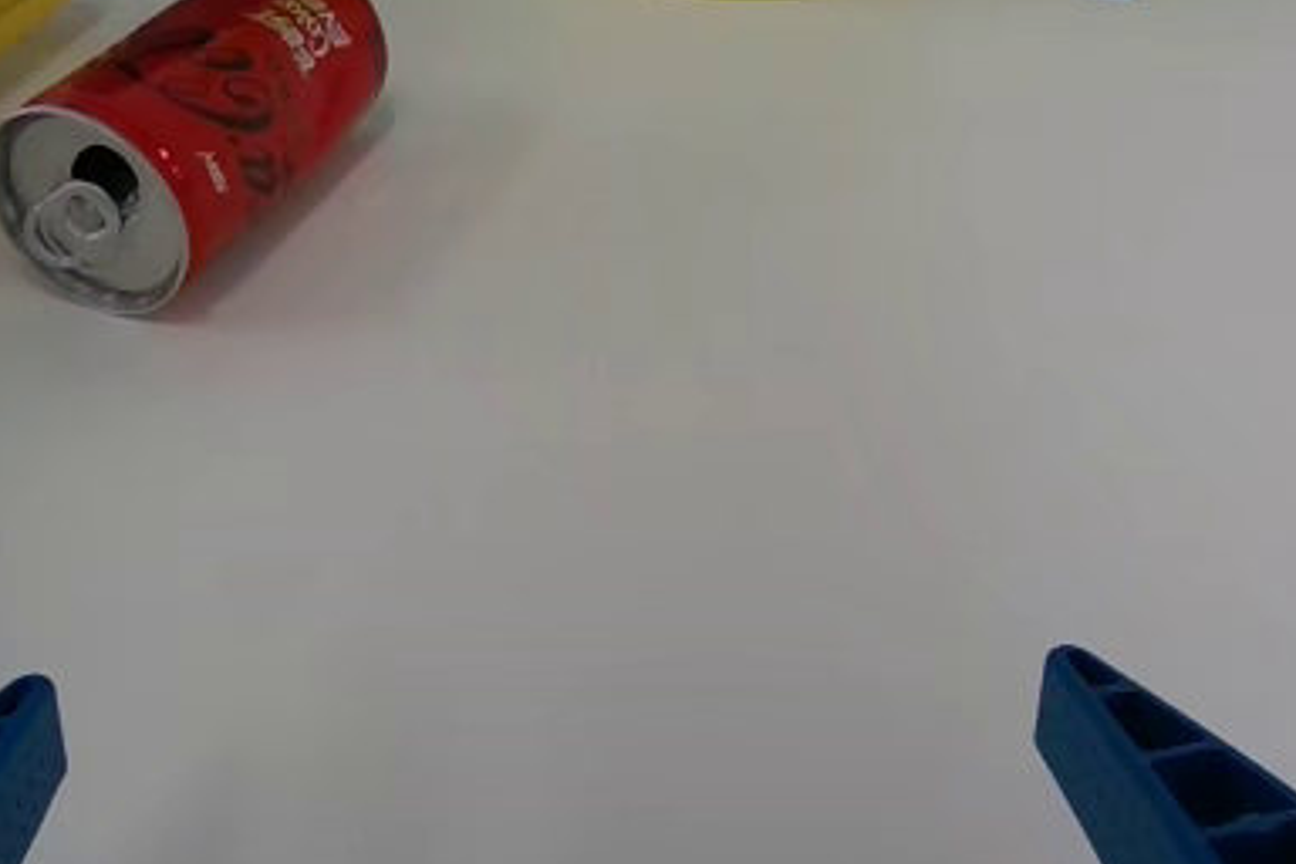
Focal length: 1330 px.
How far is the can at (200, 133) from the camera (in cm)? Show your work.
Physical size ≈ 5.1 cm
Endpoints: (123, 37), (265, 214)
Apparent size = √((265 - 123)² + (214 - 37)²) = 227 px
Depth = focal length × physical size / apparent size = 1330 × 5.1 / 227 = 29.9 cm
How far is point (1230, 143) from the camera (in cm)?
39.4
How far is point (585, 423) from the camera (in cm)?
28.4
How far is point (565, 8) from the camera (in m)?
0.451
